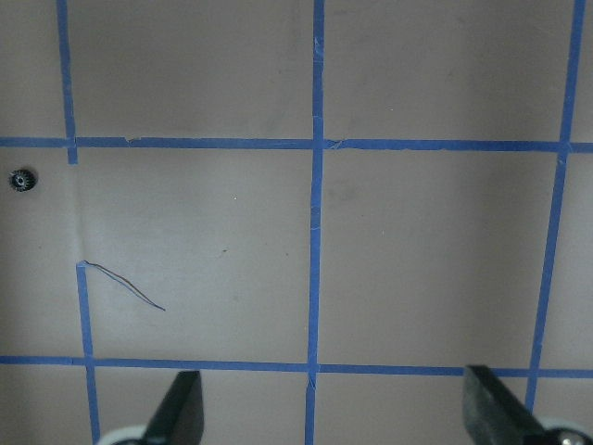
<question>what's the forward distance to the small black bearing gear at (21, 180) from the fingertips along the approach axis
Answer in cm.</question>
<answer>28.0 centimeters.</answer>
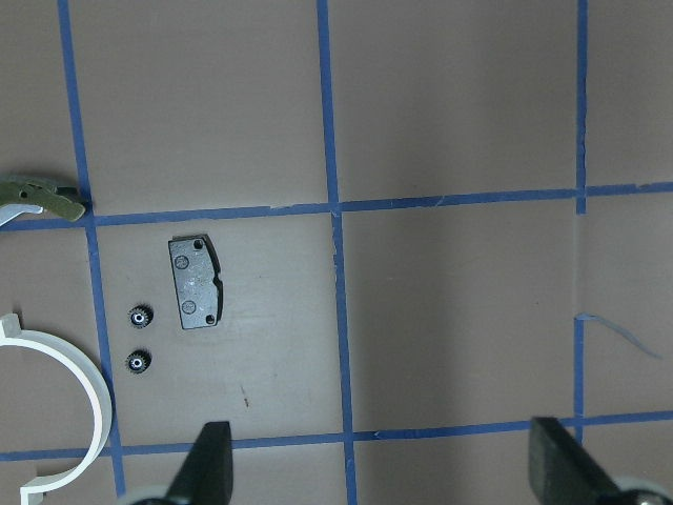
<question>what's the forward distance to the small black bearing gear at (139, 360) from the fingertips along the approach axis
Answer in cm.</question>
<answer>31.7 centimeters.</answer>
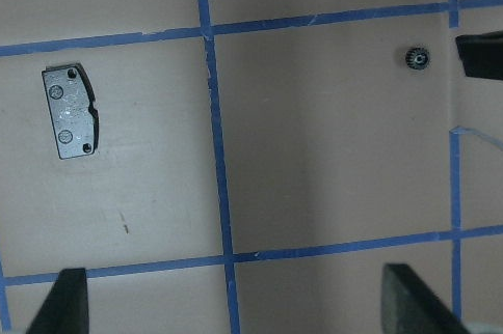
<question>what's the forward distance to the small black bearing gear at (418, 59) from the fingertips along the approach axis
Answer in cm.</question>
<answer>31.9 centimeters.</answer>
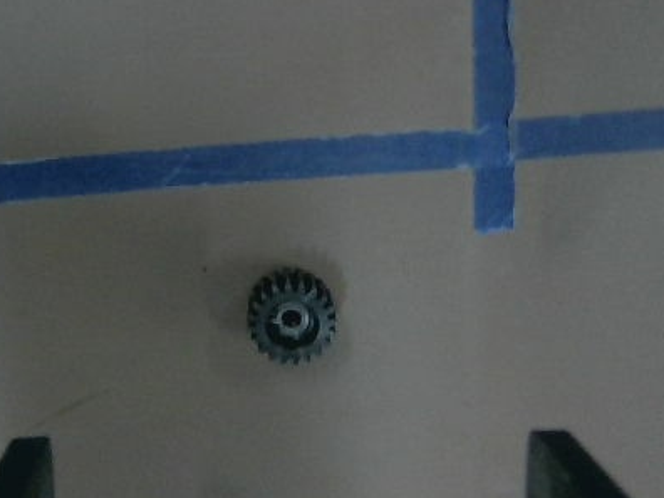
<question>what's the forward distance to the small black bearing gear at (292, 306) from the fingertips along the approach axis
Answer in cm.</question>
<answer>3.3 centimeters.</answer>
